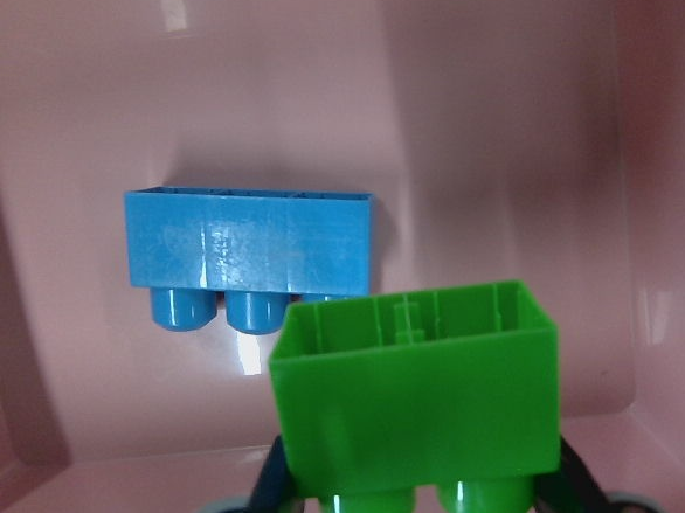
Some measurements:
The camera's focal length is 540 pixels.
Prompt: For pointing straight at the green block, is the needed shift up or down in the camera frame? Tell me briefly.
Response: Going by the hand-eye camera, the hand must shift toward the green block up.

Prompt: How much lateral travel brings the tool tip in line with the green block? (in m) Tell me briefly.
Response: Relative to the jaws, the side-to-side position of the green block is 0.005 m left.

